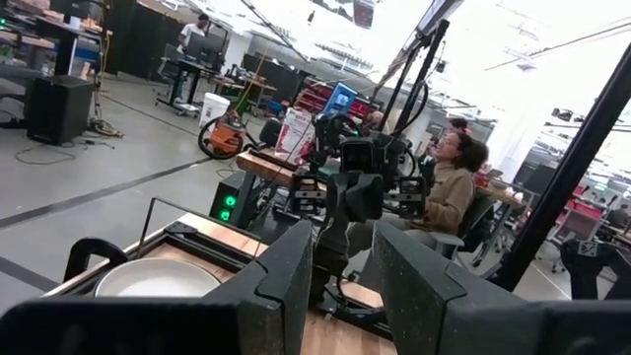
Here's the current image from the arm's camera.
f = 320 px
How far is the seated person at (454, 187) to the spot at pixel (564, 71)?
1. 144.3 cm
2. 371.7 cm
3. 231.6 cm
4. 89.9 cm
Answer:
2
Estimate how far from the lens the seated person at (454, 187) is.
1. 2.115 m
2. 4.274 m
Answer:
1
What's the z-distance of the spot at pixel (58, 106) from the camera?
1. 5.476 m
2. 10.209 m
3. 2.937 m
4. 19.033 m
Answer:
3
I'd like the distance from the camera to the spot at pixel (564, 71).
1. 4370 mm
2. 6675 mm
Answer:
1
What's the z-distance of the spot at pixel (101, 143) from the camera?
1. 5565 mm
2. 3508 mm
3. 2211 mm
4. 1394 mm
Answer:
2
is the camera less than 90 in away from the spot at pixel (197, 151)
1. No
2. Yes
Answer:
1
